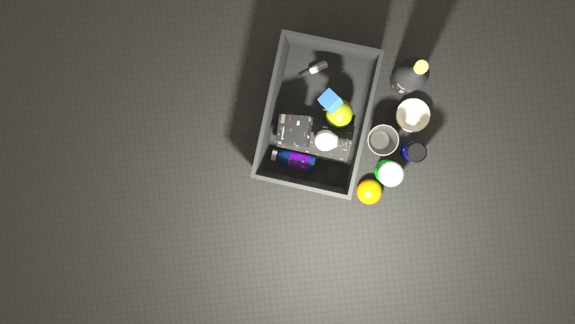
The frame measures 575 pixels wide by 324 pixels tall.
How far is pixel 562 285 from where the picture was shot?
4.858ft

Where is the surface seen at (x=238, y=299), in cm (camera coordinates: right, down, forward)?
(-14.2, 39.8, 155.4)

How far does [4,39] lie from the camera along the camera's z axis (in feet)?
5.173

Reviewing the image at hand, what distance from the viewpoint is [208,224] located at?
1.552 m

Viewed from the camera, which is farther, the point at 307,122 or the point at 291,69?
the point at 291,69

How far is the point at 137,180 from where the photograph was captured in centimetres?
156.3

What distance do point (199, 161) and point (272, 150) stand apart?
0.213m

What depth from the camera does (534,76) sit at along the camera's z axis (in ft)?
4.801

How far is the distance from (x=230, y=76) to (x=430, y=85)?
56.0 centimetres

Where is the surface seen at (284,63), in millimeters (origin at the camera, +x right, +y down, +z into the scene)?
(-8, -268, 1473)

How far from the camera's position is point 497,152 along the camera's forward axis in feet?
4.855

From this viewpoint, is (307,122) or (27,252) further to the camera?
(27,252)

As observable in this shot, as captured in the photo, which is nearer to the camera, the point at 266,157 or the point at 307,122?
the point at 307,122

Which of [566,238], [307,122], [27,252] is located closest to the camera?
[307,122]

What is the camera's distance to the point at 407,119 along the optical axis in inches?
58.70

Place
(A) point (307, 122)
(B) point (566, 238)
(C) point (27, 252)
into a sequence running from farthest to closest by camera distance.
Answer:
(C) point (27, 252), (B) point (566, 238), (A) point (307, 122)

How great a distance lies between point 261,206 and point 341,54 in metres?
0.479

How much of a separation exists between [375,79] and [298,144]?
0.831 ft

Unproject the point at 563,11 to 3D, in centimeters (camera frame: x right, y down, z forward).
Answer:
(74.5, -40.4, 145.0)

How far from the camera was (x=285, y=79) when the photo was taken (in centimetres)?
151.4

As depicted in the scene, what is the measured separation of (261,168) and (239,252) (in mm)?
262

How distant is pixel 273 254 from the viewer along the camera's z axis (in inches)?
60.65

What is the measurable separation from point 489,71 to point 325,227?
2.047ft
